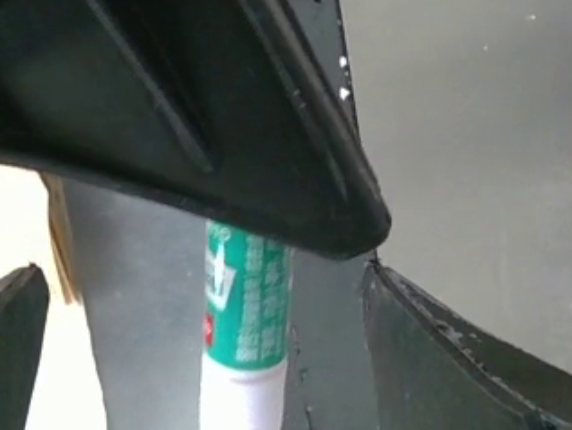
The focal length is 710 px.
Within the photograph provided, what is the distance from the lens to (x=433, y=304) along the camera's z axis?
0.13 m

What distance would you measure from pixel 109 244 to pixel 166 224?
0.08 meters

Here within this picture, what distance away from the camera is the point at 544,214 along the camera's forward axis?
0.33 m

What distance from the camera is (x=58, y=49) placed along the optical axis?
4.61 inches

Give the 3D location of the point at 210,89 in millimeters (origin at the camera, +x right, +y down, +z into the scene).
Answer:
(-13, -22, 122)

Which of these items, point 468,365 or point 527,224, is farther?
point 527,224

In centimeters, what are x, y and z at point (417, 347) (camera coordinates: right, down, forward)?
(2.0, 2.1, 11.4)

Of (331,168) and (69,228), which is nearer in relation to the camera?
(331,168)

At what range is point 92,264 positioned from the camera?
57.5 centimetres

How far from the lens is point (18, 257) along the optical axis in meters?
0.61

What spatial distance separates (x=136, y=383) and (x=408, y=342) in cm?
47.0

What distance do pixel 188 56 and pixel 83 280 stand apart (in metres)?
0.50

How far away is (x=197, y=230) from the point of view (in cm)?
48.3

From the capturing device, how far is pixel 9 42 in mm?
117

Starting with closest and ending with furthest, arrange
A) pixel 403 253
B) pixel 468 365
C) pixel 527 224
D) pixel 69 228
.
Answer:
1. pixel 468 365
2. pixel 527 224
3. pixel 403 253
4. pixel 69 228

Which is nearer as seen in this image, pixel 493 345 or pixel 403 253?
pixel 493 345

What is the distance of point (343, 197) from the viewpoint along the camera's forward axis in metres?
0.13

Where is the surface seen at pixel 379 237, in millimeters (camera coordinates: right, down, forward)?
(18, 4, 136)

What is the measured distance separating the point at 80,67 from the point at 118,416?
50.4cm

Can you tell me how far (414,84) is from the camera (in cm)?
36.3

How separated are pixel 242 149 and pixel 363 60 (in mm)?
270

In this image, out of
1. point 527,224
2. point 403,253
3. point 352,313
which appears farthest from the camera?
point 352,313
